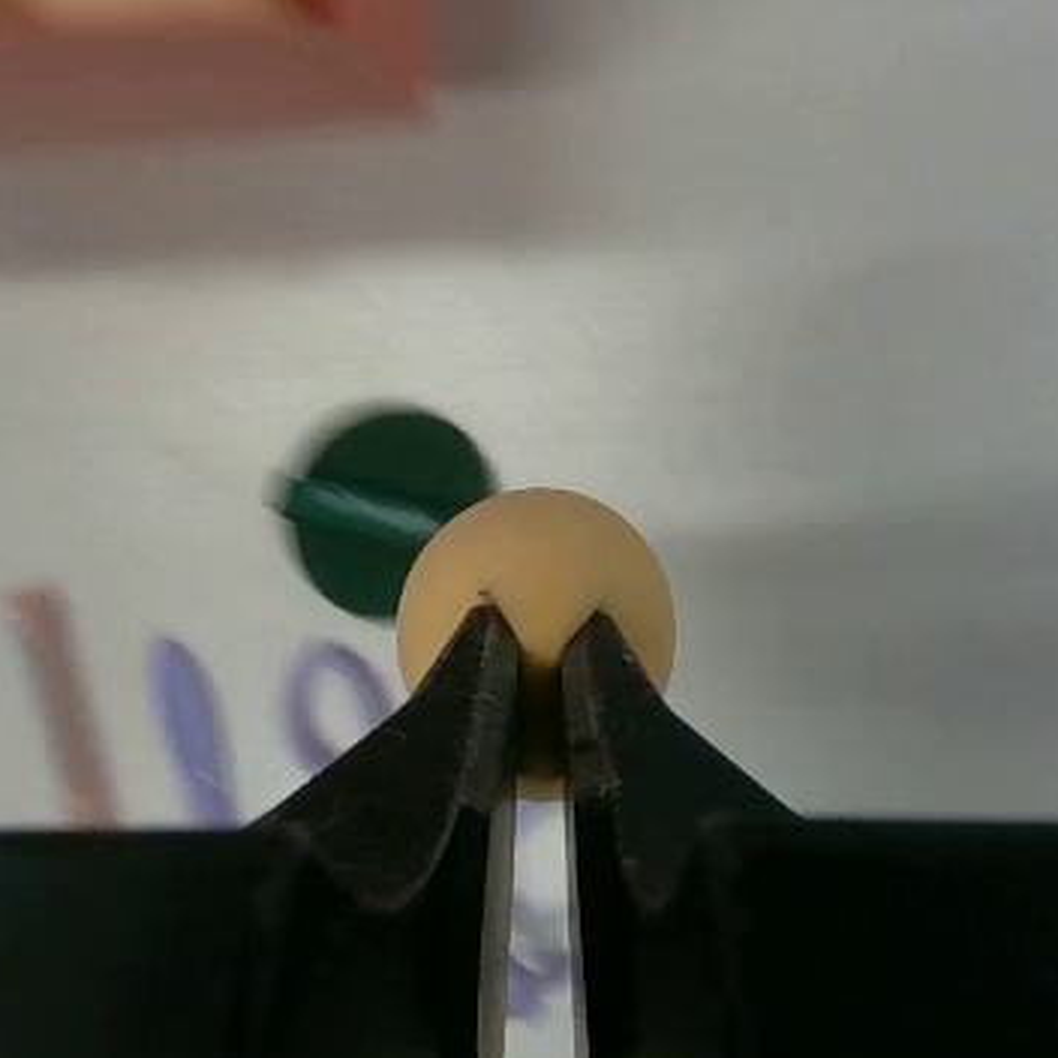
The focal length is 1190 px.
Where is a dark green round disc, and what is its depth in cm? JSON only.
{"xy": [392, 473], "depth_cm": 28.6}
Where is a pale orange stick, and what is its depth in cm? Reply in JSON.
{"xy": [40, 611], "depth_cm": 30.3}
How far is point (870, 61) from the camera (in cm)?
27.1
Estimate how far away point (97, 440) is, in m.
0.30
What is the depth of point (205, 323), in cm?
29.6
